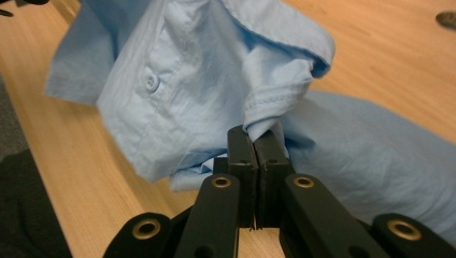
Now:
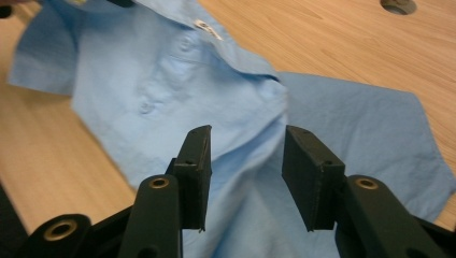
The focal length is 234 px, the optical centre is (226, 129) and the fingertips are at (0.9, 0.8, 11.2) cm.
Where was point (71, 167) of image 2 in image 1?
[109, 173]
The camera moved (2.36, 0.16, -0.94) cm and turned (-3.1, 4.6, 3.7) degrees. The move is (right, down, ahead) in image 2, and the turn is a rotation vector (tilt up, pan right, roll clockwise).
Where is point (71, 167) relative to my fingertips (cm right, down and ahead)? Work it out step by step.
Match in image 1: (109, 173)
Lens distortion: small
Corrected for the turn = (109, 173) rotated by (3.1, -4.6, -3.7) degrees = (89, 170)
Shift in x = 89 - 71 = 18 px
Pixels from centre = 89 - 226 = -137 px
Depth = (focal length · move right - pixels from centre · move ahead) / shift = (234 · 2.36 - (-137) · (-0.94)) / 18 = (552.24 - 128.78) / 18 = 423.46 / 18 = 23.5 cm
Right of the camera ≈ -15.8 cm
Down from the camera ≈ 3.8 cm
Offset = (right, down, depth) - fingertips = (-15.8, 3.8, 23.5) - (0.9, 0.8, 11.2) = (-16.7, 3.0, 12.3) cm
Would the fingertips close on that exact spot? no
